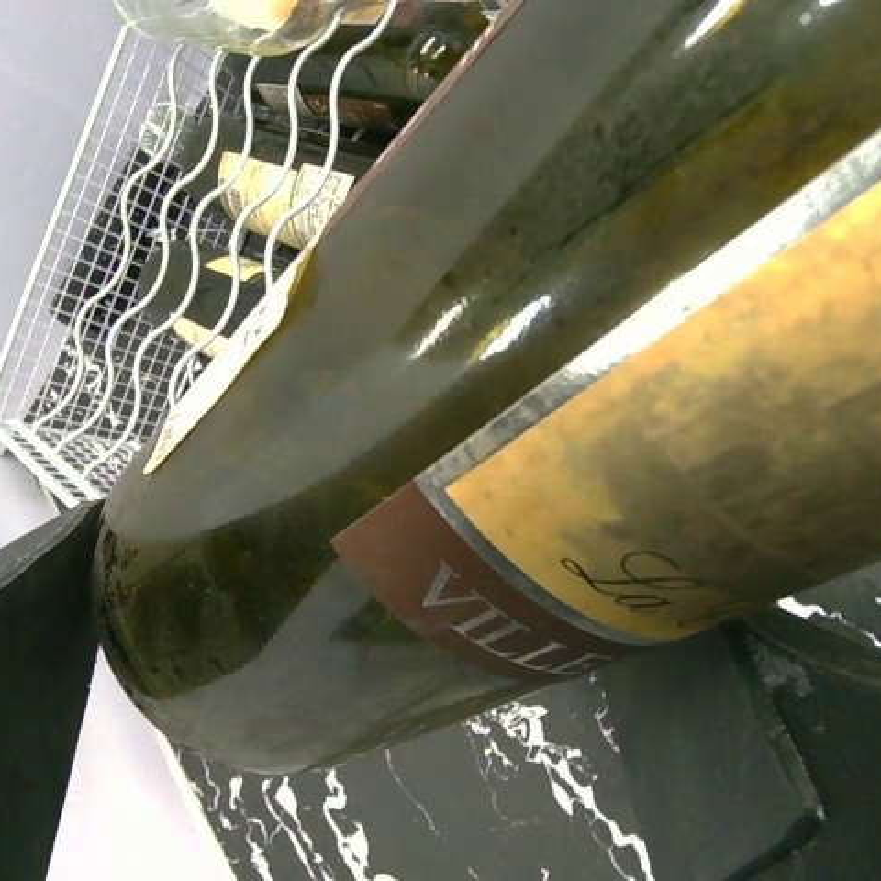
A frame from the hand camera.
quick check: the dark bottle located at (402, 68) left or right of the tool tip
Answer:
right
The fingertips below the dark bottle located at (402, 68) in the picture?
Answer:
yes
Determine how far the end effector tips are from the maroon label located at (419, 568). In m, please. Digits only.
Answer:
0.070
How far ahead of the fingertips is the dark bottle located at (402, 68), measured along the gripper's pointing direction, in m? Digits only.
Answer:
0.343
